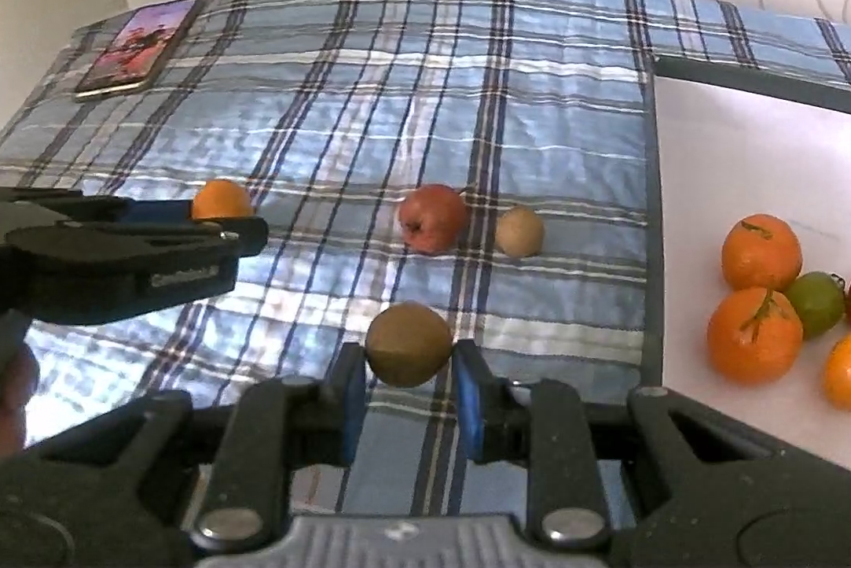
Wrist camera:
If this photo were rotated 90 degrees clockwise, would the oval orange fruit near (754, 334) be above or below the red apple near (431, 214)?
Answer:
below
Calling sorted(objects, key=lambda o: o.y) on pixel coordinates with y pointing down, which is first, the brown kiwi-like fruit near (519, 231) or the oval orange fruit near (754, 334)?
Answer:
the brown kiwi-like fruit
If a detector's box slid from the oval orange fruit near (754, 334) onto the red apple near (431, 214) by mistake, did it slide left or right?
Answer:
left
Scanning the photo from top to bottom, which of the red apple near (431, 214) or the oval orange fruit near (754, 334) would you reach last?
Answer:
the oval orange fruit
